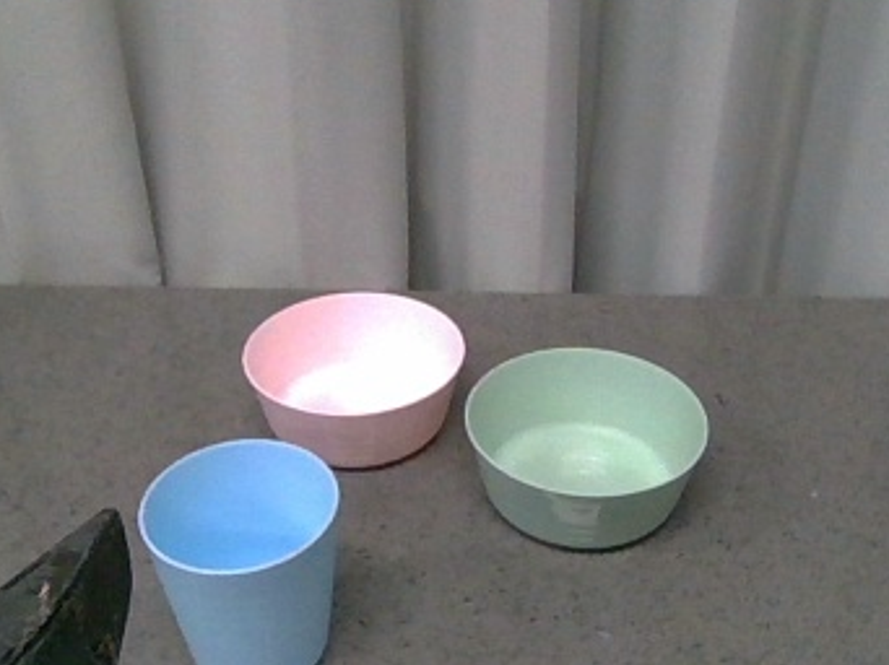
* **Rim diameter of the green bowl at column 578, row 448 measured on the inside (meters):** 0.113
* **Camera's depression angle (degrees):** 31
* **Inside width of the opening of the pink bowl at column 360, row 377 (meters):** 0.115
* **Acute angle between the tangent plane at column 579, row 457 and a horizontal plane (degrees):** 9
